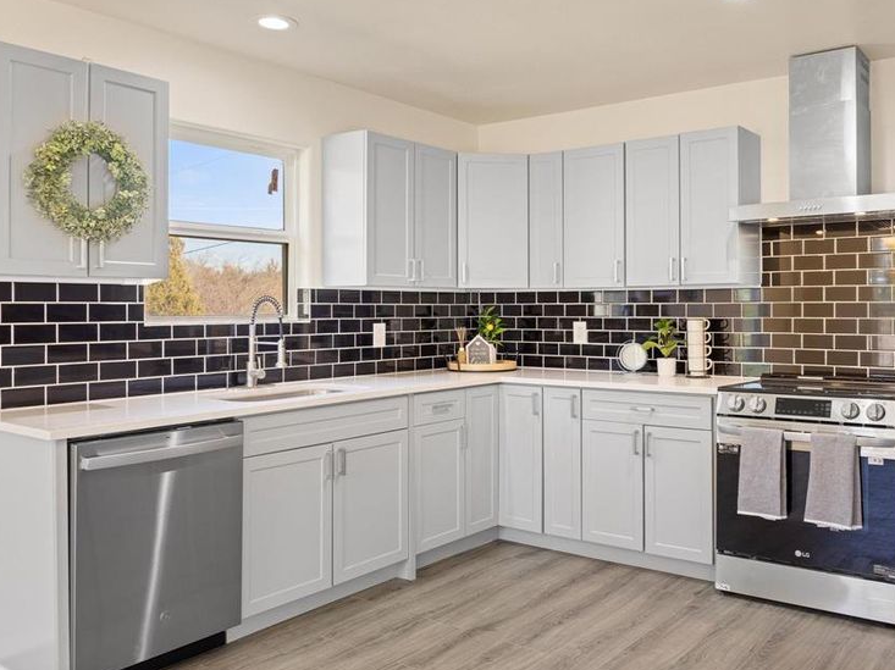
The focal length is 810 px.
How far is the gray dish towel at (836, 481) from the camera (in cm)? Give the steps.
Edge pixels: (833, 433), (833, 530)
True size ≈ 40.1 cm
Size in the image = 530 − 433 = 97 px
Depth = focal length × true size ÷ size in the image = 810 × 40.1 ÷ 97 = 334.9 cm
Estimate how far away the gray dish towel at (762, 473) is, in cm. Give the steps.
Edge pixels: (762, 428), (762, 518)
True size ≈ 39.3 cm
Size in the image = 518 − 428 = 90 px
Depth = focal length × true size ÷ size in the image = 810 × 39.3 ÷ 90 = 353.7 cm
